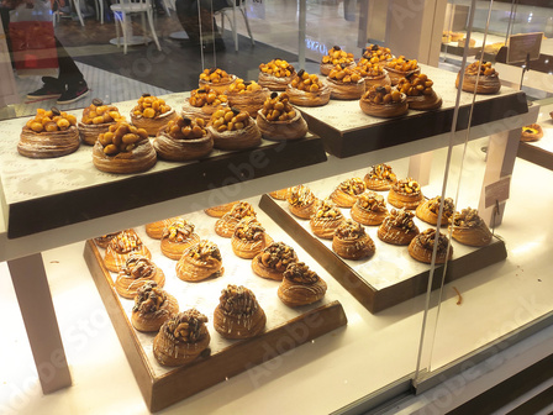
Prompt: With the gripper opened to 0.2 m, will the pastry on tray @ 124,150 fit between the fingers? Answer yes or no.
Response: Yes.

Prompt: What distance is the pastry on tray @ 124,150 from the camera at? Give it in m. A rough figure will do.
Response: 1.1 m.

Prompt: What depth does the camera see the nut topped pastry @ 182,339 at? Give it in m. A rough figure will do.
Response: 1.3 m.

